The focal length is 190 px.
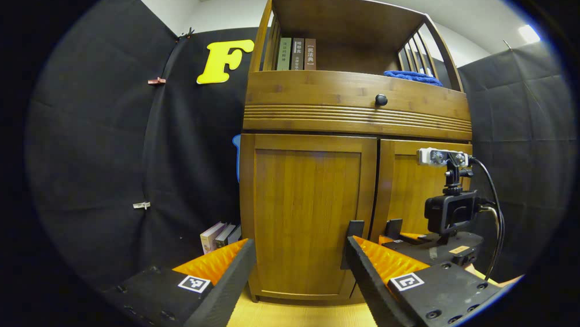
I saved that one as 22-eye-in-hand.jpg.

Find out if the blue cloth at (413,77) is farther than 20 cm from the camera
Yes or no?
Yes
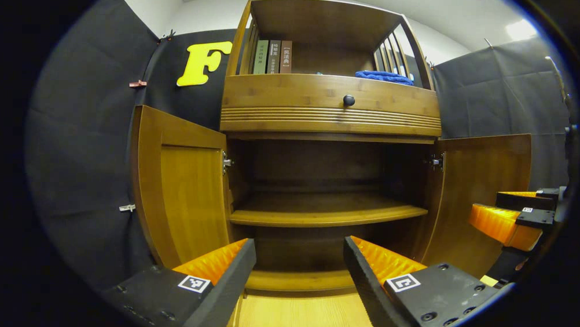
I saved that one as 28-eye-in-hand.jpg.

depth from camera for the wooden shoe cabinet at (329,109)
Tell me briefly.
Estimated at 37.4 cm.
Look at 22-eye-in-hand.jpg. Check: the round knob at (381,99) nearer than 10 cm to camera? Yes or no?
No
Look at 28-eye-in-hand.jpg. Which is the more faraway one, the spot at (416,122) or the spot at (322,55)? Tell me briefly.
The spot at (322,55) is farther.
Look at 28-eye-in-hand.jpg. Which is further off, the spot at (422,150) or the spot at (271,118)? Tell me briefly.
Farther: the spot at (422,150)
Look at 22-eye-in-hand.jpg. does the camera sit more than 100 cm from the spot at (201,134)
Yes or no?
No
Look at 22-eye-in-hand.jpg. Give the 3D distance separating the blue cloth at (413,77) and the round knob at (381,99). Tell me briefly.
Around 22.0 cm, point to point.
